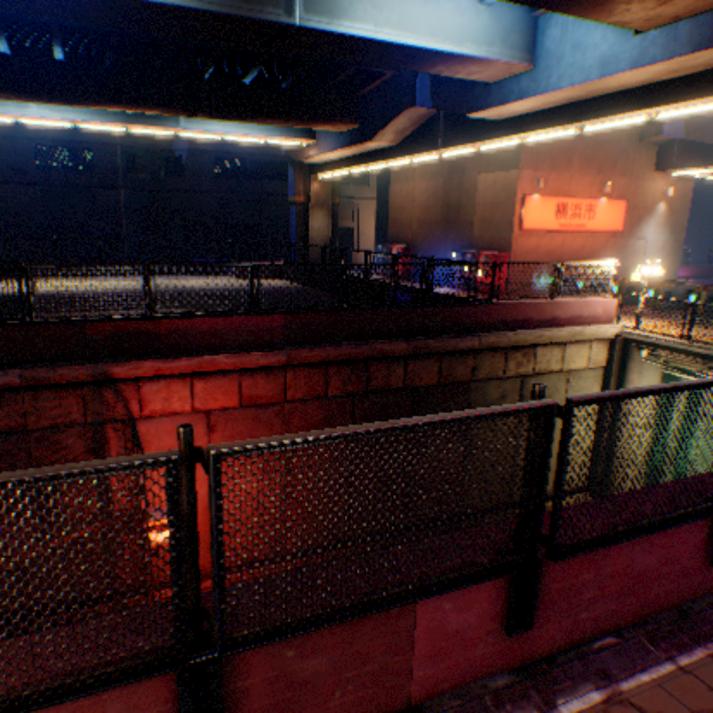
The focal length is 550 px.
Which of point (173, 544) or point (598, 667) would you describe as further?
point (598, 667)

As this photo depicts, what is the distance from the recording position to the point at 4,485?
225 cm

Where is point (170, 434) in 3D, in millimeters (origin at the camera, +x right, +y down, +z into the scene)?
(-4609, 1918, 13348)

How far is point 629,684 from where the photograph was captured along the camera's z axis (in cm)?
422

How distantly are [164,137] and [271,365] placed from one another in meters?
36.9

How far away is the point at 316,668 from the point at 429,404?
1345 centimetres

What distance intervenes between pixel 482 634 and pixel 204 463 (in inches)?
102

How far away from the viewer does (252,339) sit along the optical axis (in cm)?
1395

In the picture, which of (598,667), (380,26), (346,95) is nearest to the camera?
(598,667)

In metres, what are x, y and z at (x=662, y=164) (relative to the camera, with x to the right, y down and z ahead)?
(15.66, -9.84, 29.47)

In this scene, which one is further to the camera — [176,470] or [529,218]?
[529,218]

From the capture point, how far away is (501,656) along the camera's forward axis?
4.17 m

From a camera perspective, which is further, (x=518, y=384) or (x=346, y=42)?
(x=518, y=384)

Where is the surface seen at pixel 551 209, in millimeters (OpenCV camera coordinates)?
(9350, -7058, 27323)

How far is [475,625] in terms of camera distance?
3.97m

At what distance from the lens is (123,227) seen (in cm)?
4139

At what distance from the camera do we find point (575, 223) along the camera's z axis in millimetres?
28195

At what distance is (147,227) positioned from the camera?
4420 cm

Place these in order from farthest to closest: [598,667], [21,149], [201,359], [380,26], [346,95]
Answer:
[21,149] → [346,95] → [380,26] → [201,359] → [598,667]

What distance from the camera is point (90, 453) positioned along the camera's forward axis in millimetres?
12621

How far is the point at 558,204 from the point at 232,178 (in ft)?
89.9

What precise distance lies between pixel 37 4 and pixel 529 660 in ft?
49.2

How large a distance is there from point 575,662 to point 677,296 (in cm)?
2301
